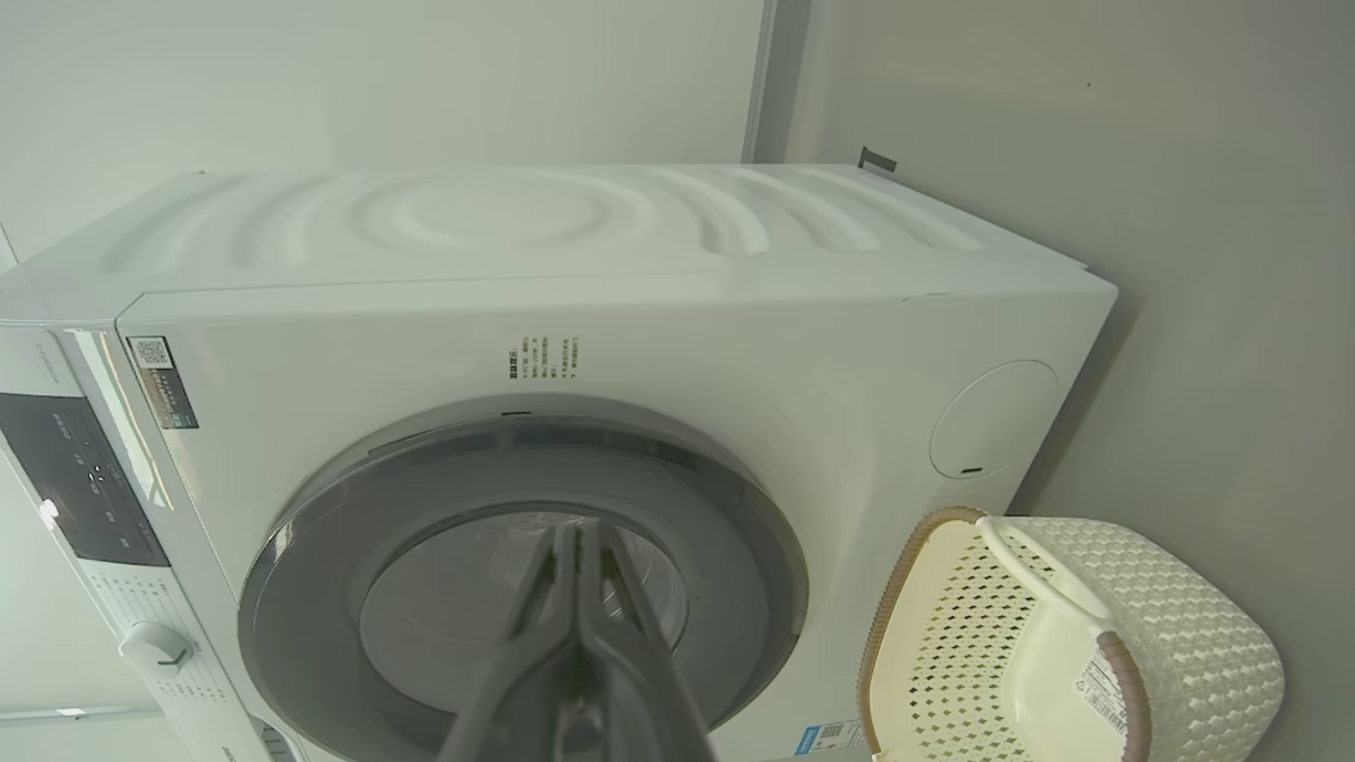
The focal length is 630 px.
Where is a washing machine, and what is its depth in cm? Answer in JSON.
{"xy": [323, 375], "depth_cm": 38.9}
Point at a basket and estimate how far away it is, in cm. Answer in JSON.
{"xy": [1068, 687], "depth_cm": 52.3}
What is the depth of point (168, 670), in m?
0.48
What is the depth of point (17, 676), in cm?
122.3
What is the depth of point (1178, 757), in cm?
33.4
